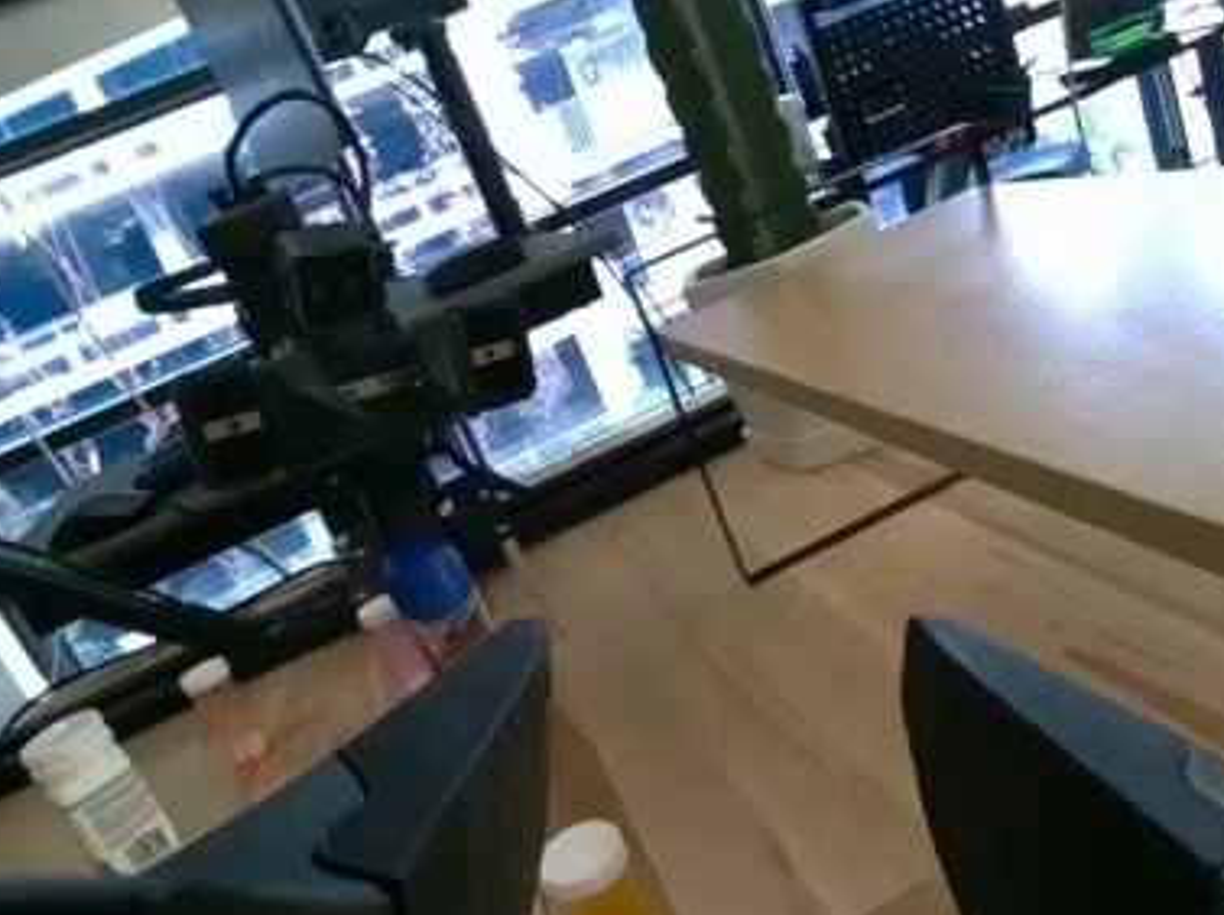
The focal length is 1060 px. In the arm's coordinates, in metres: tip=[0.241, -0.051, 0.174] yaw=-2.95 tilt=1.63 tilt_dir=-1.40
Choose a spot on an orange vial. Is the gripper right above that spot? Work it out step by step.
Orange vial: pixel (582, 871)
Where the gripper would land: below the image
Gap right in the image ≈ -0.080 m
Gap up in the image ≈ 0.162 m
Image right, in the arm's axes = (cos(yaw), sin(yaw)) = (cos(-2.95), sin(-2.95)) = (-0.982, -0.190)
Image up, in the arm's axes = (-sin(yaw), cos(yaw)) = (0.190, -0.982)
Move = gap right · image right + gap up · image up = -0.080 · (-0.982, -0.190) + 0.162 · (0.190, -0.982) = (0.109, -0.144) m
Target = tip + move = (0.241, -0.051) + (0.109, -0.144) = (0.350, -0.195) m
Distance to move = √(0.109² + (-0.144)²) = 0.181 m
Lined up (within 0.02 m)? 0.181 ≥ 0.02, so no
